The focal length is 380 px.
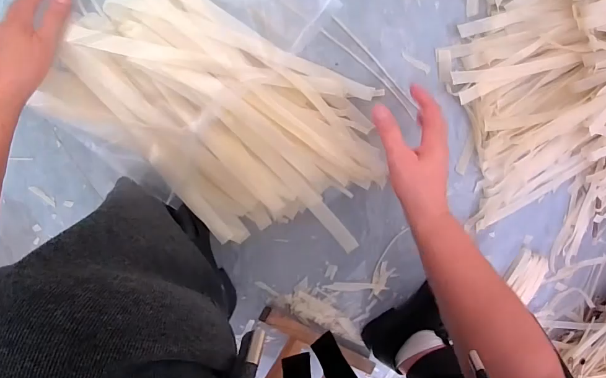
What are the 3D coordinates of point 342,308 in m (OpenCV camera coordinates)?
(0.069, 0.201, 0.616)

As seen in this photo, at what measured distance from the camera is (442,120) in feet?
1.305

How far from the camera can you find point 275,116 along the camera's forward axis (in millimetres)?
393

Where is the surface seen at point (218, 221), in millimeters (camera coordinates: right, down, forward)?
(-91, 36, 406)

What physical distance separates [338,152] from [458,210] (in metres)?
0.268

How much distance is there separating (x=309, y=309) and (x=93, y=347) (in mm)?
511

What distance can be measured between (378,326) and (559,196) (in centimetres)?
42.7

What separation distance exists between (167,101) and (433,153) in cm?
27.4

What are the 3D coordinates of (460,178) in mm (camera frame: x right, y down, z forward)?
(241, -15, 547)

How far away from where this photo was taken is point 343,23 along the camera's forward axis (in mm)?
426

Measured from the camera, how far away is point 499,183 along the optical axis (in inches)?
21.90

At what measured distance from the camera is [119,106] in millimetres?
352

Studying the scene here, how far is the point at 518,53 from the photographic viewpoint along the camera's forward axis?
45.2 centimetres

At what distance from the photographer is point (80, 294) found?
0.135 metres

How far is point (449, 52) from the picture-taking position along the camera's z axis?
1.508 ft

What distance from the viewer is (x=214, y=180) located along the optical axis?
39.8 centimetres

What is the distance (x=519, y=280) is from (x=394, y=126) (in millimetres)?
510
